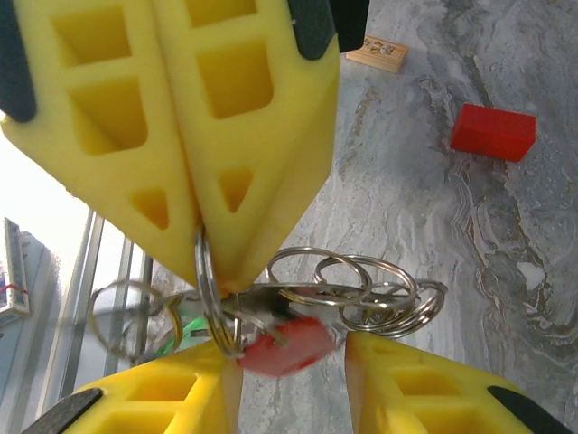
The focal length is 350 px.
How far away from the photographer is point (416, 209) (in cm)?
29.6

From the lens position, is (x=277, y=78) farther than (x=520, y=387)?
No

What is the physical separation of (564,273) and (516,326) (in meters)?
0.060

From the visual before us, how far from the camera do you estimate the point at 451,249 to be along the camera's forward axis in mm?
277

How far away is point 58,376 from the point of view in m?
0.249

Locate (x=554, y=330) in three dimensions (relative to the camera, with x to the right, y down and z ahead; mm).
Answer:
(184, 79, 244)

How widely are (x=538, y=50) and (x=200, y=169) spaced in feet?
1.546

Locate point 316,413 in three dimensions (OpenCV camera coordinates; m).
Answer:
(0.017, 0.128, 0.228)

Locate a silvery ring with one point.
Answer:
[203,285]

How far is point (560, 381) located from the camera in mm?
229

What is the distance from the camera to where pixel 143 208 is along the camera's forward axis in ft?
0.168

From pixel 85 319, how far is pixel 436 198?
30.0 cm

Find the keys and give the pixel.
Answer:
(281,347)

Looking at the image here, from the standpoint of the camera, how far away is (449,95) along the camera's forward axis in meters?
0.357

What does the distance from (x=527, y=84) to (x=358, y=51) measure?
0.578ft

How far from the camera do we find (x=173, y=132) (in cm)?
5.0

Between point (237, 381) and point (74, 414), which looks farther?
point (237, 381)

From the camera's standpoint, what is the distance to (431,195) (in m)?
0.302
